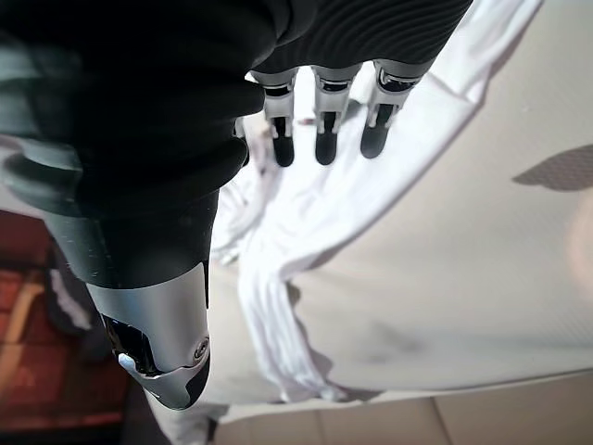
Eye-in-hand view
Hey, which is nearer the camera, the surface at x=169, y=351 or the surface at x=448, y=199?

It looks like the surface at x=169, y=351 is nearer.

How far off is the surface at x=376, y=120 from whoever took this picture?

Approximately 6 in.

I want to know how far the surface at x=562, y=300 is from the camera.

Looks like 9 in.

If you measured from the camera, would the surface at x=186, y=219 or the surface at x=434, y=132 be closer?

The surface at x=186, y=219 is the nearer one.

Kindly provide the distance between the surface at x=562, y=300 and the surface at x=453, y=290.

Just about 3 in.

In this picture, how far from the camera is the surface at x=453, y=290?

The camera is 11 in from the surface at x=453, y=290.

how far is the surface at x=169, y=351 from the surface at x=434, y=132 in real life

Best guess: 11 in.

